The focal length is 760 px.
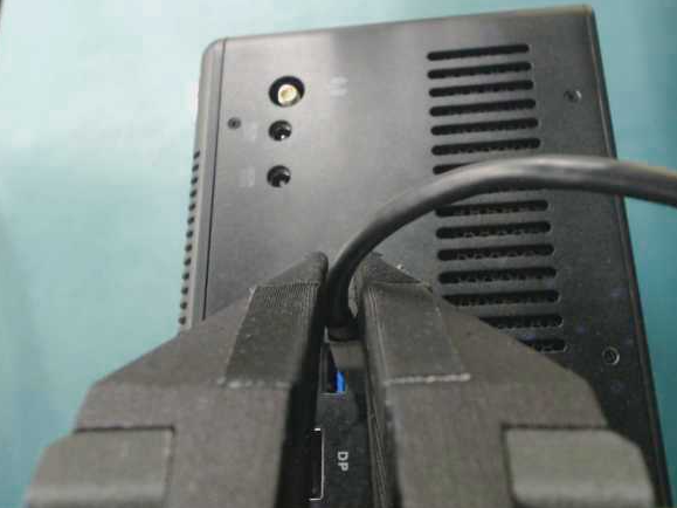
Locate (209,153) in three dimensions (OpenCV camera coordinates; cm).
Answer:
(-3.5, -2.7, 20.9)

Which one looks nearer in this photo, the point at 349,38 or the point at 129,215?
the point at 349,38

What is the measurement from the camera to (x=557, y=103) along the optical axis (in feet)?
0.669

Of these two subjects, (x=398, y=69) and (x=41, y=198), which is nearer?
(x=398, y=69)

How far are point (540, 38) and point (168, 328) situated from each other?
251 mm

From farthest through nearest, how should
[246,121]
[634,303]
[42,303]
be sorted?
1. [42,303]
2. [246,121]
3. [634,303]

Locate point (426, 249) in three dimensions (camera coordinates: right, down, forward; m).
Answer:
(0.022, -0.001, 0.192)

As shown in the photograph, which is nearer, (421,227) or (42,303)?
(421,227)

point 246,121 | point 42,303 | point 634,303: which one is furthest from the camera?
point 42,303

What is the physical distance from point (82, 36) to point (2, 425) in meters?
0.231

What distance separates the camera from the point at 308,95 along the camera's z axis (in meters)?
0.213

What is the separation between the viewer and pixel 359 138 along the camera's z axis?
0.206m

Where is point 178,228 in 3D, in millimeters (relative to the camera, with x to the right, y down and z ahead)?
(-86, -14, 411)

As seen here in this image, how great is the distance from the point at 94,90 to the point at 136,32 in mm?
44

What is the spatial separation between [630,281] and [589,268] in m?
0.010

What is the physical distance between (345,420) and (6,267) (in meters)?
0.301

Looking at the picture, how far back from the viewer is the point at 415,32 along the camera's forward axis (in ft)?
0.713

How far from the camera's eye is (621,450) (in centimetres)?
7.6

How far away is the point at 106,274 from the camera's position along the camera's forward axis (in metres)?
0.408

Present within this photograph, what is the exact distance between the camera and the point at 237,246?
0.199m

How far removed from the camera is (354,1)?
1.457ft

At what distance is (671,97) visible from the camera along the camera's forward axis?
0.404 meters

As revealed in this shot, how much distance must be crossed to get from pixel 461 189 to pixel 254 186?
3.67 inches
